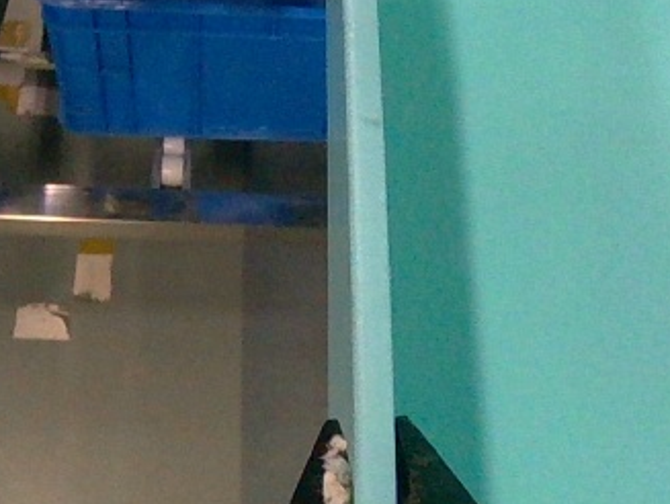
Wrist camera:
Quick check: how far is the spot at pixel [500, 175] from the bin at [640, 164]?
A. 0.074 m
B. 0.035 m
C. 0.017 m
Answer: B
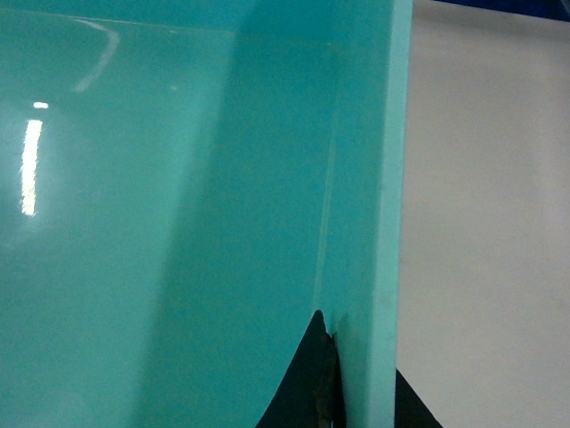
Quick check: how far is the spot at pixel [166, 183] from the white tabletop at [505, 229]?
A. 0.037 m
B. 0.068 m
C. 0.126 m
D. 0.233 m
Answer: D
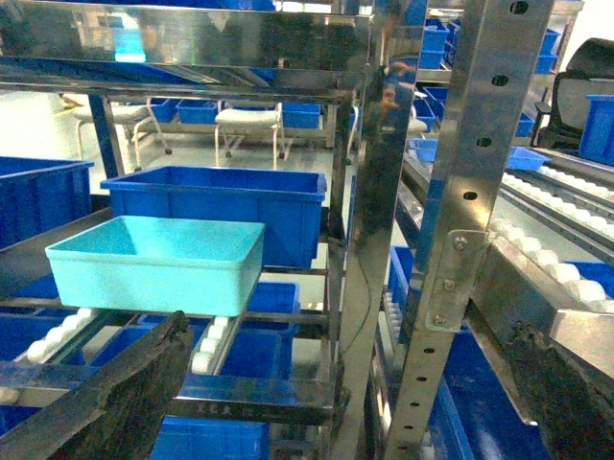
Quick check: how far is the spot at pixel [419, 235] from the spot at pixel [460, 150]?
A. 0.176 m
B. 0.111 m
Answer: B
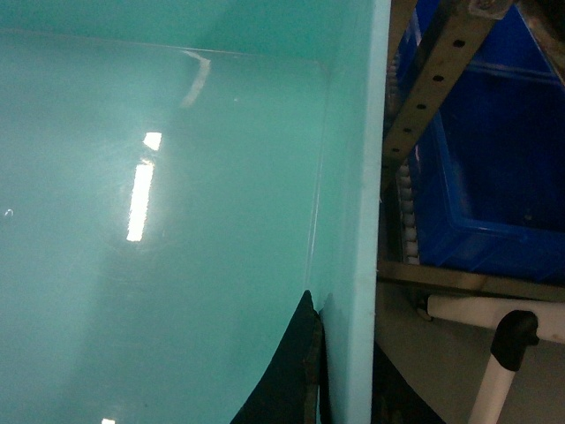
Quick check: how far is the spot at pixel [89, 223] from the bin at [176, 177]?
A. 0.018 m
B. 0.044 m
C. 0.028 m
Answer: B
